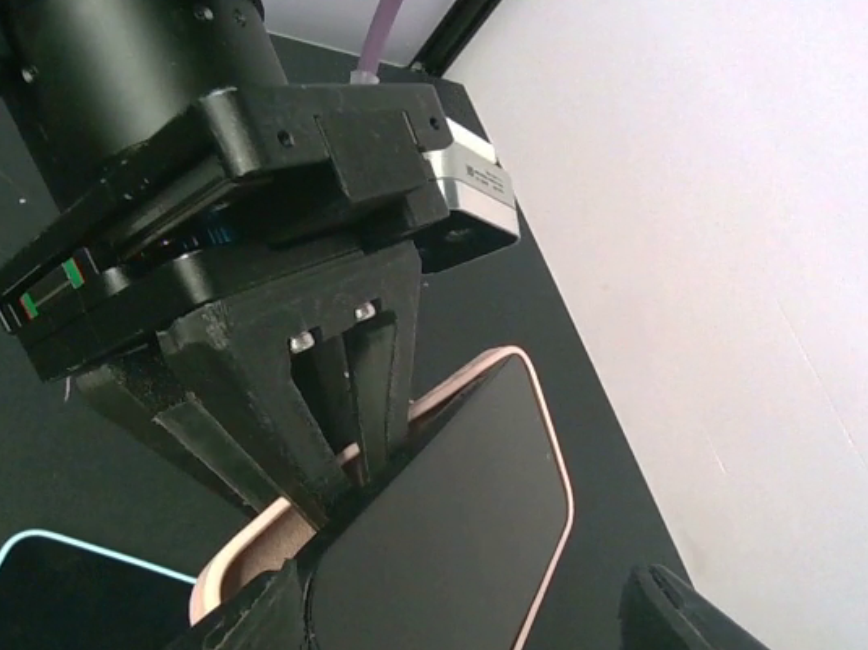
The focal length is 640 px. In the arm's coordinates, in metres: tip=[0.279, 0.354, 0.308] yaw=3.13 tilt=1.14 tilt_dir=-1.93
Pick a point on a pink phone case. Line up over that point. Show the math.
Pink phone case: at (270, 540)
Spot straight below the gripper: (360, 633)
Gap right in the picture ≈ -0.014 m
Gap up in the picture ≈ 0.020 m
Picture right, in the arm's axes = (cos(yaw), sin(yaw)) = (cos(3.13), sin(3.13)) = (-1.000, 0.012)
Picture up, in the arm's axes = (-sin(yaw), cos(yaw)) = (-0.012, -1.000)
Move = gap right × picture right + gap up × picture up = -0.014 × (-1.000, 0.012) + 0.020 × (-0.012, -1.000) = (0.014, -0.020) m
Target = tip + move = (0.279, 0.354) + (0.014, -0.020) = (0.293, 0.334) m
Length of the move = √(0.014² + (-0.020)²) = 0.024 m
Lined up before moving (within 0.02 m)? 0.024 ≥ 0.02, so no
